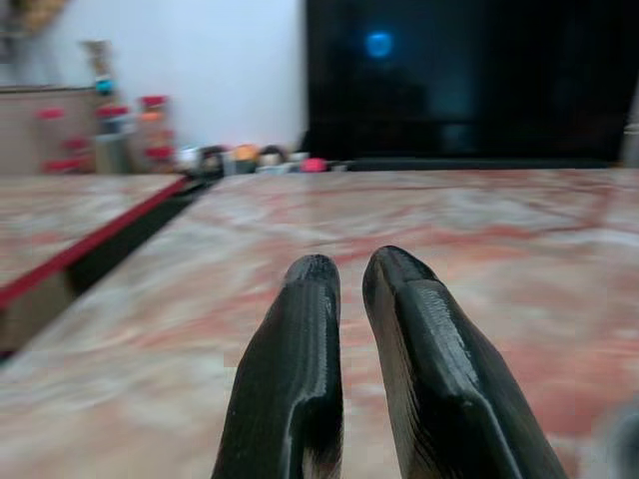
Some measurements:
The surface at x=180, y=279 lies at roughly 41 cm from the camera.
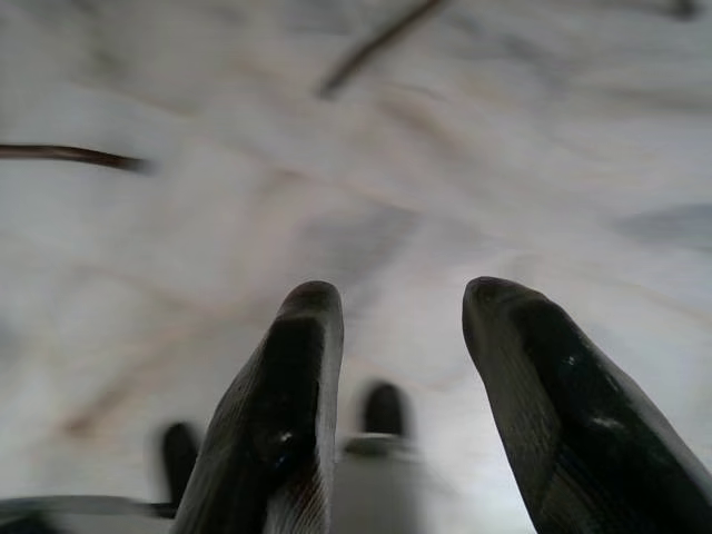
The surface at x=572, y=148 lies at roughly 81 cm from the camera.
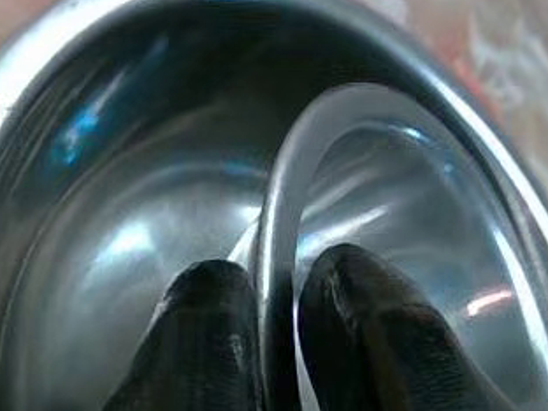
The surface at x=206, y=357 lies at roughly 7 cm from the camera.
